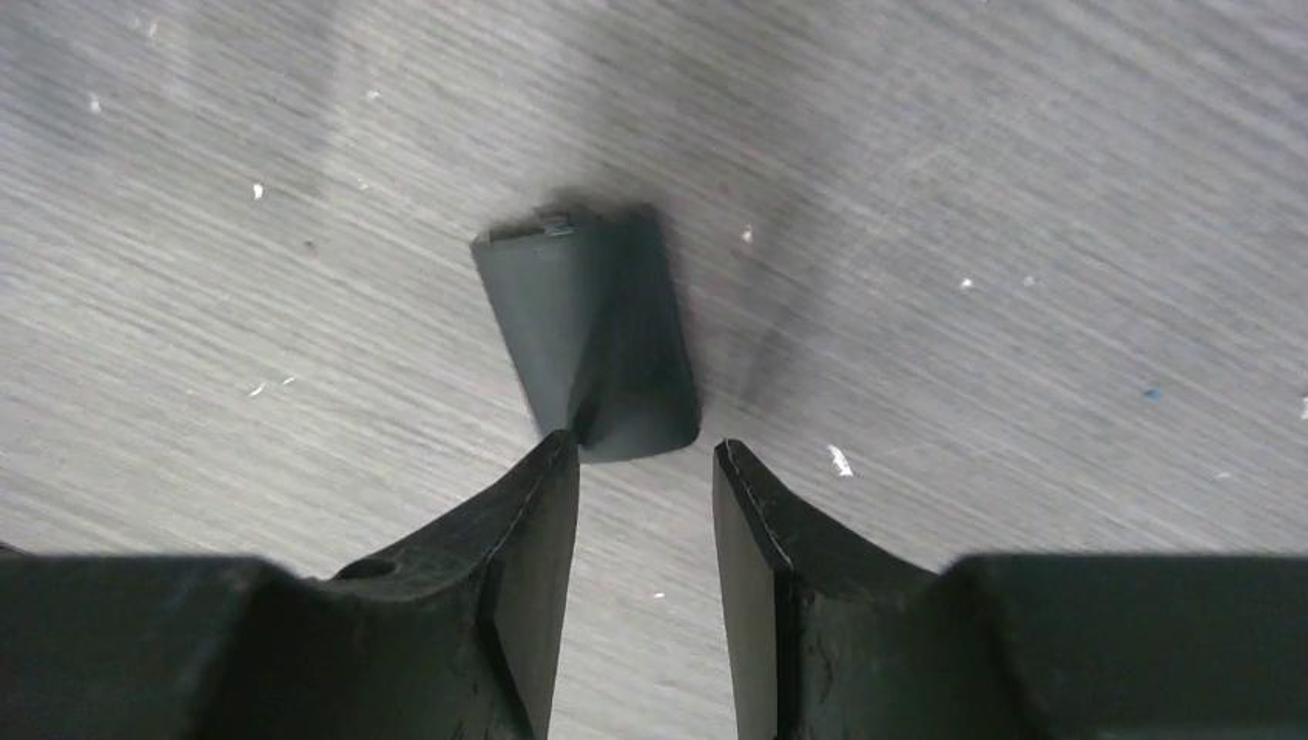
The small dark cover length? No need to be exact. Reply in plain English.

The real-world length of the small dark cover comes to approximately 2 in.

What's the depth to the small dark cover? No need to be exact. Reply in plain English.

Seen from the camera, the small dark cover lies at a depth of 6 in.

